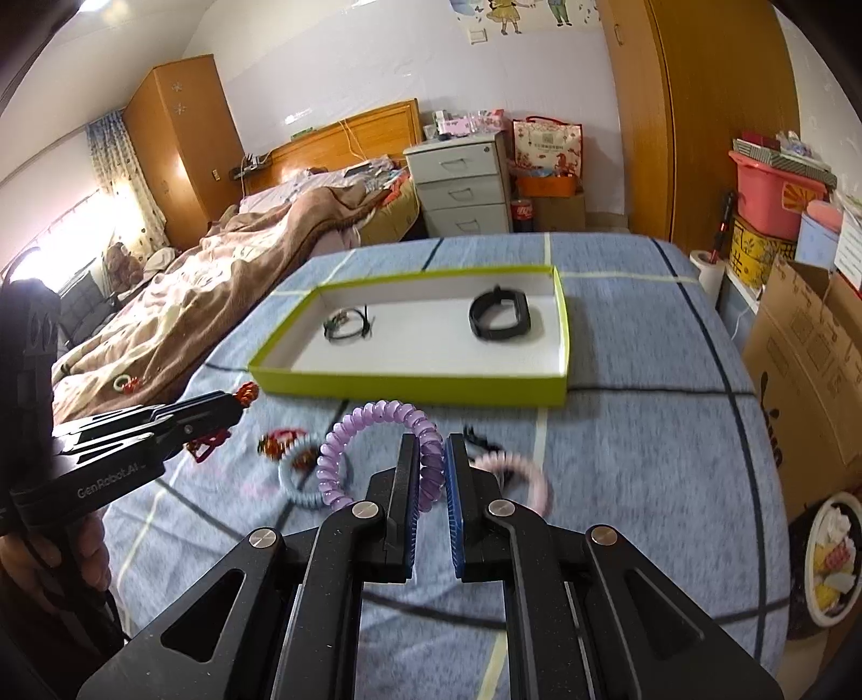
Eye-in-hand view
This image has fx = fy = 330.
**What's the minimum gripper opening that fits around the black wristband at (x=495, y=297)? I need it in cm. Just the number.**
5.4

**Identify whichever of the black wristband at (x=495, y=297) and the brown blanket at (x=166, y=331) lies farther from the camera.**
brown blanket

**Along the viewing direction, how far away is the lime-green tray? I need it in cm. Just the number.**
21.2

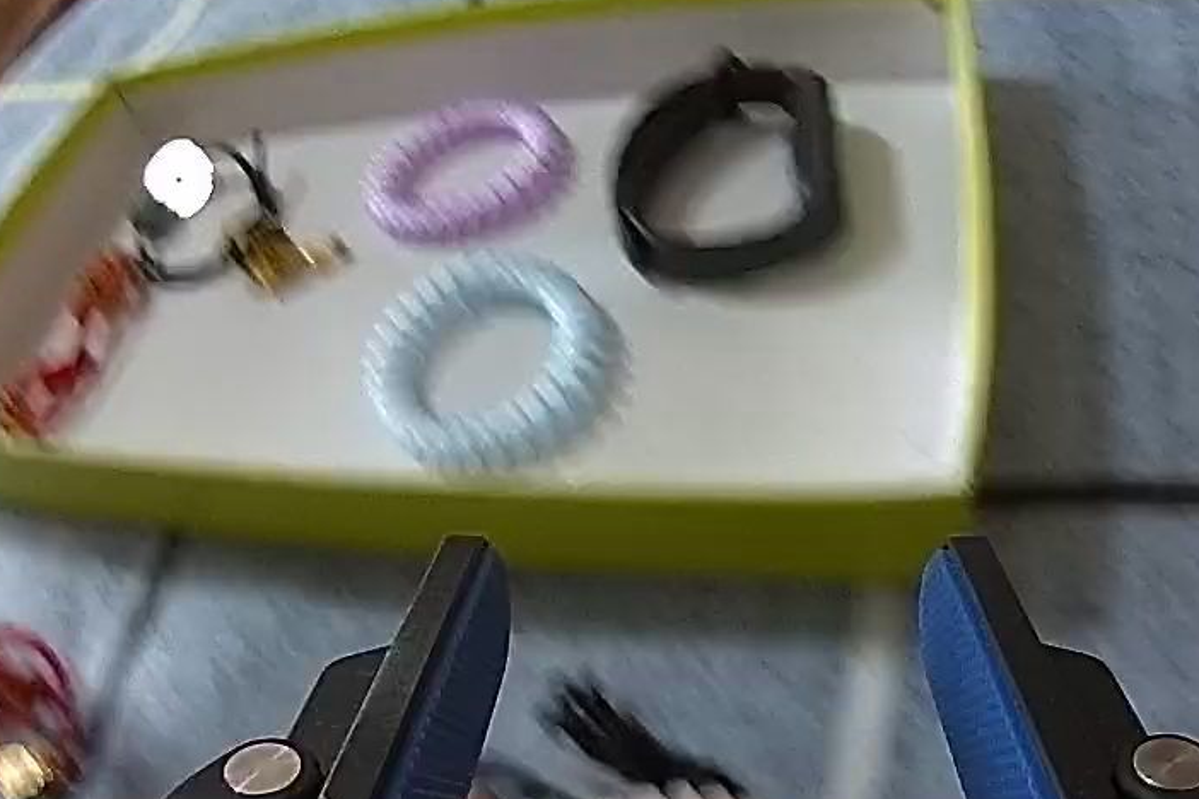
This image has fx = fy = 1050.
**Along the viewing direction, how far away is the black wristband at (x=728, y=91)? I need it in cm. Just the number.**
25.6

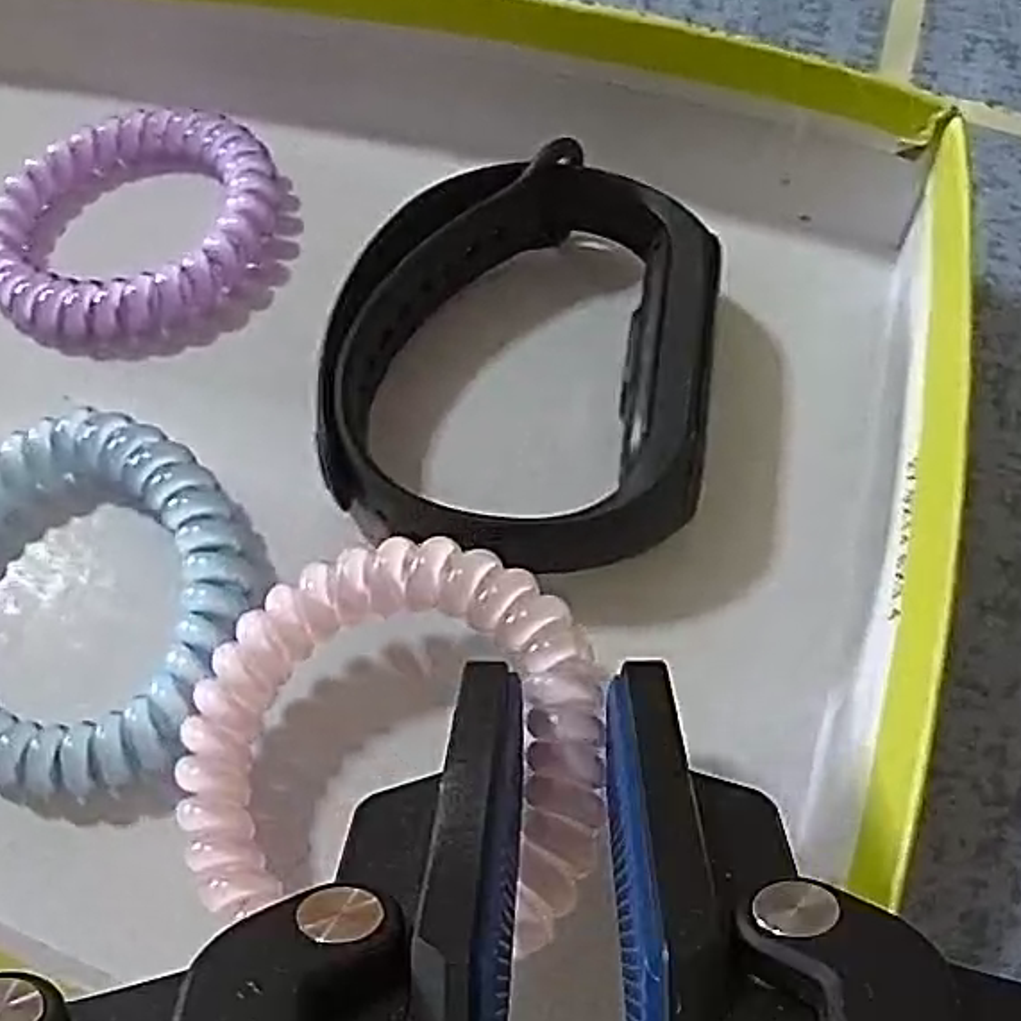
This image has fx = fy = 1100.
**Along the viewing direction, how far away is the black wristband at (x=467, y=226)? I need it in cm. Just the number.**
15.8

